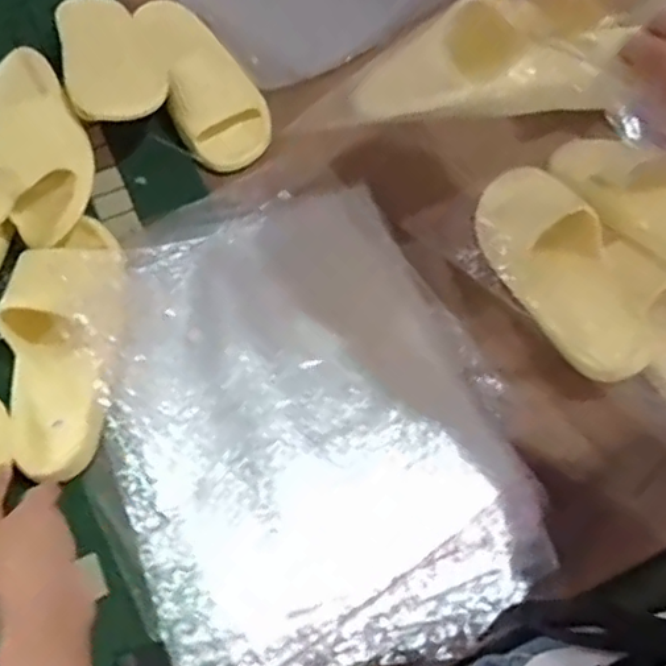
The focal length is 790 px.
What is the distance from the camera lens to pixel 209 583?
637 millimetres

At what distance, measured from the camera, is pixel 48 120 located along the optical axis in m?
0.766

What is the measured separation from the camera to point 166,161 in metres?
0.814

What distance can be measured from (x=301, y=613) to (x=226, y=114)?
50.5 cm

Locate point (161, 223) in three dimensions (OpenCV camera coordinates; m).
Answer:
(-0.178, -0.113, 0.805)

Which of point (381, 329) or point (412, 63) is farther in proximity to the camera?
point (381, 329)

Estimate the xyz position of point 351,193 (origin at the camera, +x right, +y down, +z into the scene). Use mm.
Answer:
(18, -145, 826)

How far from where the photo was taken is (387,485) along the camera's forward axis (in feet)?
2.301

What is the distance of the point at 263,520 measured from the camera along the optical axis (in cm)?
66.8

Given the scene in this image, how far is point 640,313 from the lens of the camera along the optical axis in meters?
0.763

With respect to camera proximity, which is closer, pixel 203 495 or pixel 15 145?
pixel 203 495

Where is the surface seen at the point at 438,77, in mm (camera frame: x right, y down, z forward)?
(76, -186, 586)

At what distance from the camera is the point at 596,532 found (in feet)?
2.439

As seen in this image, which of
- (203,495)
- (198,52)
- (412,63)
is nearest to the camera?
(412,63)

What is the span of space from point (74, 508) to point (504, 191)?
0.496 m

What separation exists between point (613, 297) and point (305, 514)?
0.357 meters

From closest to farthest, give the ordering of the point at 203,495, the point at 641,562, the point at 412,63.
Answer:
the point at 412,63, the point at 203,495, the point at 641,562

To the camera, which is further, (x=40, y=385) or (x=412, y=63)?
(x=40, y=385)

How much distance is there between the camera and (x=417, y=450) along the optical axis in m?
0.719

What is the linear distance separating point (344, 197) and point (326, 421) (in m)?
0.246

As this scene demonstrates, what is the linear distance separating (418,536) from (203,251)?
0.334 meters

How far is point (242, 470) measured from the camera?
684mm

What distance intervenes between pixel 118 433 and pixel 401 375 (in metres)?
0.268
